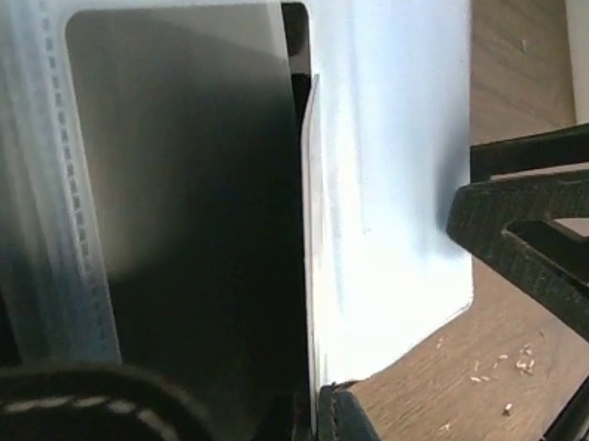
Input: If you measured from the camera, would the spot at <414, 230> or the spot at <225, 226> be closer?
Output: the spot at <225, 226>
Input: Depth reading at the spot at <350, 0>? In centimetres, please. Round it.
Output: 12 cm
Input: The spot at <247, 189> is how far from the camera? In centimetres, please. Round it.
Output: 11 cm
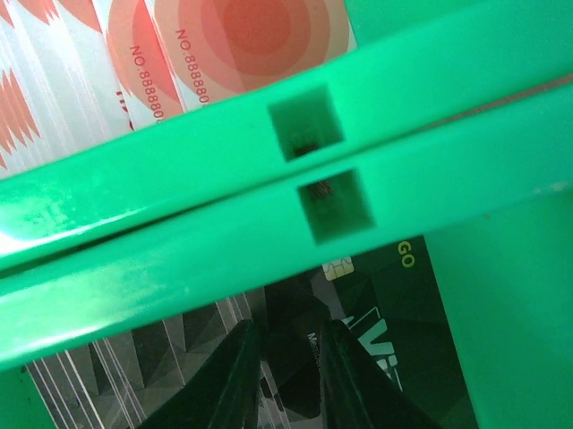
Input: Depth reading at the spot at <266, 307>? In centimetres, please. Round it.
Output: 11 cm
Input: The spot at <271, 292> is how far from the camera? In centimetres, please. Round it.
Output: 11 cm
